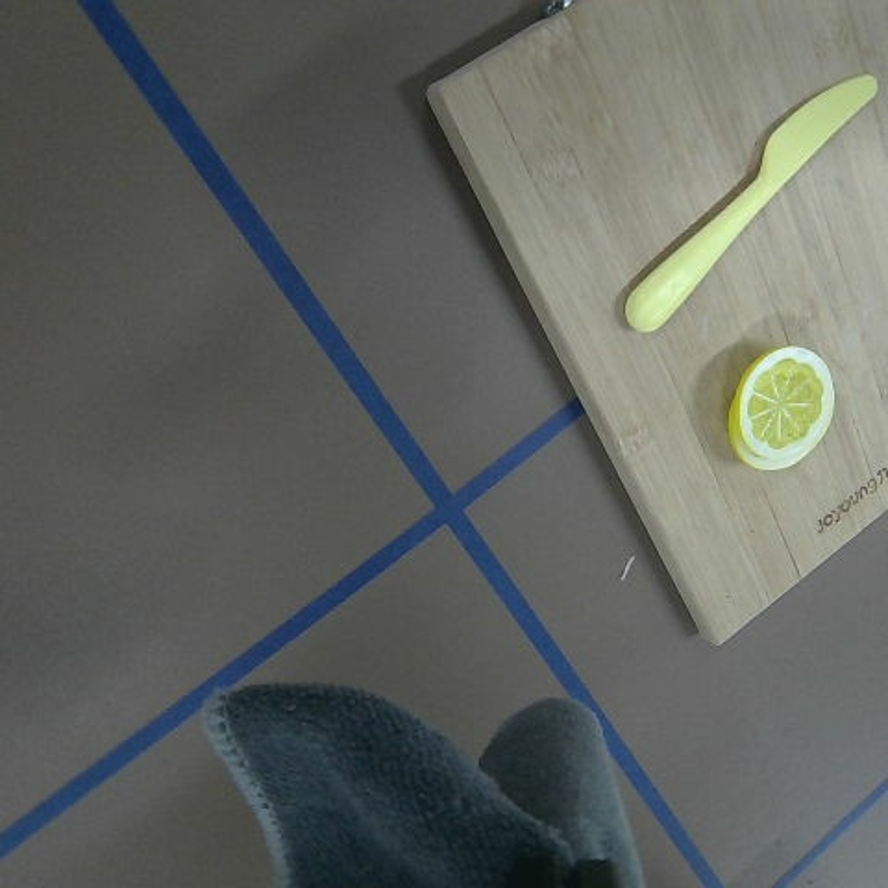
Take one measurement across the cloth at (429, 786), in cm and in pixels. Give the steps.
Real size: about 8.5 cm
Edges: (239, 786), (613, 786)
Apparent size = 613 - 239 = 374 px
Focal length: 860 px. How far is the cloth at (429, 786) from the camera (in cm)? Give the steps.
Distance = focal length * real size / apparent size = 860 * 8.5 / 374 = 19.5 cm
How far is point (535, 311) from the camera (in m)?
0.397
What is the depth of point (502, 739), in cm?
22.8
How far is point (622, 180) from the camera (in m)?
0.381
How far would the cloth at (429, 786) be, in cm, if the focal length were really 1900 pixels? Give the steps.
Distance = focal length * real size / apparent size = 1900 * 8.5 / 374 = 43.2 cm
